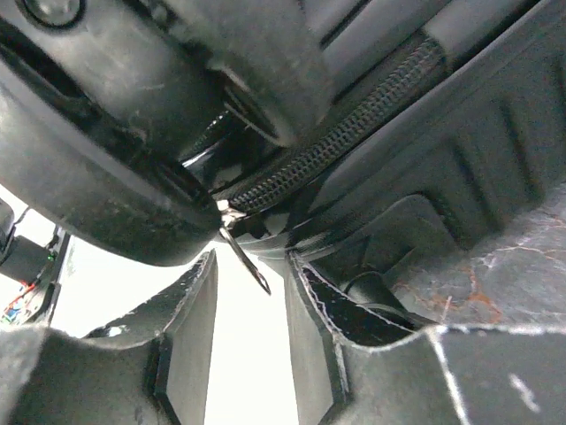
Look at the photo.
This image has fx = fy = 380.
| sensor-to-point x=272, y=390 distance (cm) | 22 |
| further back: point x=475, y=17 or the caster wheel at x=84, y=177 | point x=475, y=17 |
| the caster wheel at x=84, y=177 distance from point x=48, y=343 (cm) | 2 |
